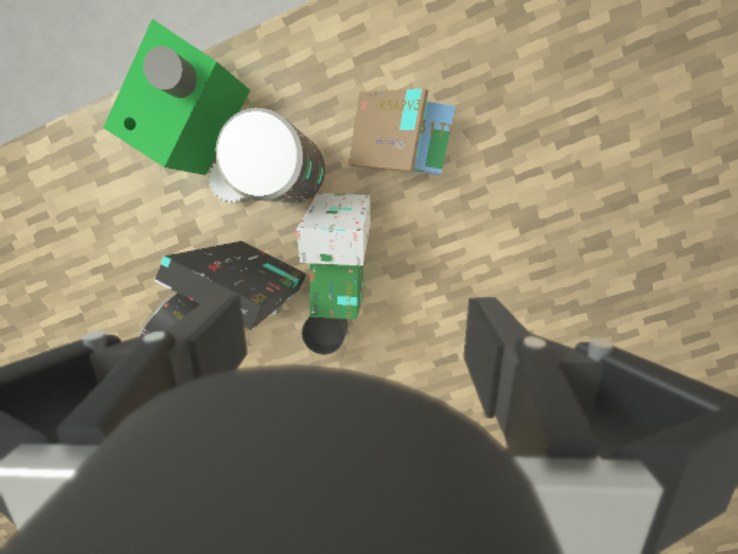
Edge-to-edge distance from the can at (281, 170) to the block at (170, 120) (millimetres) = 45
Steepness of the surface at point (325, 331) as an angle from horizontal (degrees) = 0
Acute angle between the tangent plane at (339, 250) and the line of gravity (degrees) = 68
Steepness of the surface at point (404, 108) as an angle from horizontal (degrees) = 33
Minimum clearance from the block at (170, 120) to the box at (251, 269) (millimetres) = 83
